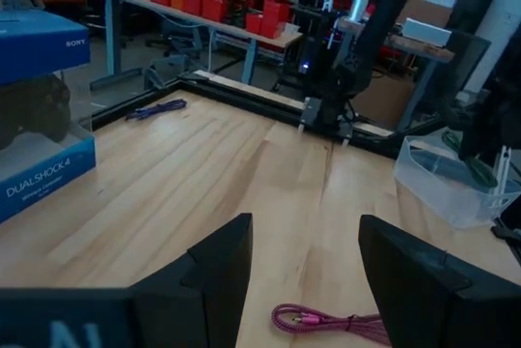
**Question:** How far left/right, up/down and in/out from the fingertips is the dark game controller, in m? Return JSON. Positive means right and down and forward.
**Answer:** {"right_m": -0.267, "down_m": -0.017, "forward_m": 0.213}

